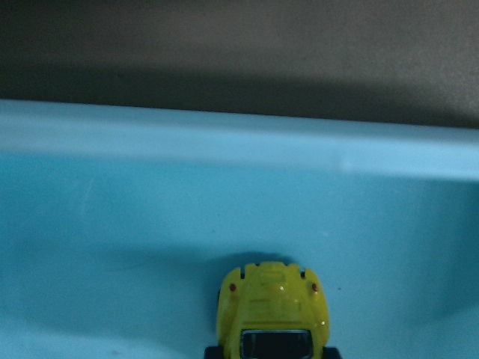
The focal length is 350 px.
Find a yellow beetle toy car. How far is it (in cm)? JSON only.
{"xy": [273, 315], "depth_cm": 13.1}
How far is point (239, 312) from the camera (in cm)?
13.4
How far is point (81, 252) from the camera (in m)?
0.154
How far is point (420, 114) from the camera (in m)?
0.139
